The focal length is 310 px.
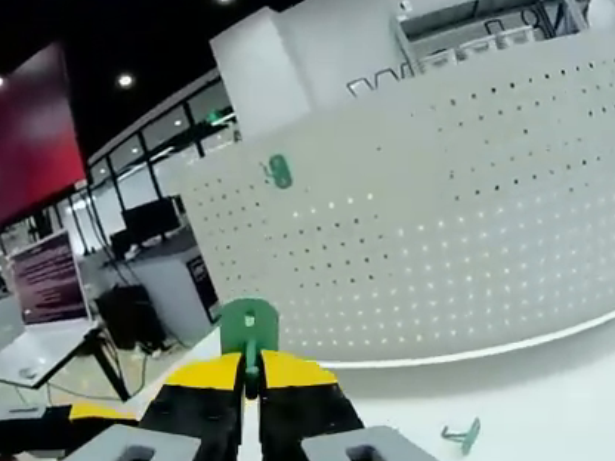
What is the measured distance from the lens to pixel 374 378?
41.8cm

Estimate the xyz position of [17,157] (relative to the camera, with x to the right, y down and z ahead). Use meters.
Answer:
(-0.621, -0.151, 0.443)

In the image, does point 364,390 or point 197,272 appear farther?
point 197,272

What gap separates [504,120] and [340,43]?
267.9cm

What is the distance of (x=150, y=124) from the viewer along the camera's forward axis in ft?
13.173

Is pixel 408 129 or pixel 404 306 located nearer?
pixel 408 129

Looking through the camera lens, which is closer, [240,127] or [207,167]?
[207,167]

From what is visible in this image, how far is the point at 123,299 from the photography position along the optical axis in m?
2.191

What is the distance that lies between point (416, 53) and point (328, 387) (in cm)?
280.1

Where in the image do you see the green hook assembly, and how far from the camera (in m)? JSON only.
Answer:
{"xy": [249, 322], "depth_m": 0.128}

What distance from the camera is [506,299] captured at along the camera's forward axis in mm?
342

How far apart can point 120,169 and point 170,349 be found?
12.036 feet

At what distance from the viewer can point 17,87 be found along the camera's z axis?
1.360ft

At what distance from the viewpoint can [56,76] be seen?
16.83 inches

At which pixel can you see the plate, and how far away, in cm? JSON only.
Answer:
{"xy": [438, 228], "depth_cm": 35.2}

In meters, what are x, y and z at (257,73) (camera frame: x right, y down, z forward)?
(-0.406, -1.417, 2.536)

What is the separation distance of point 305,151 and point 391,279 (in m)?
0.198

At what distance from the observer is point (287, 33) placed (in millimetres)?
2536

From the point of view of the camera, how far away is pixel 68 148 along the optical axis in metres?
0.461
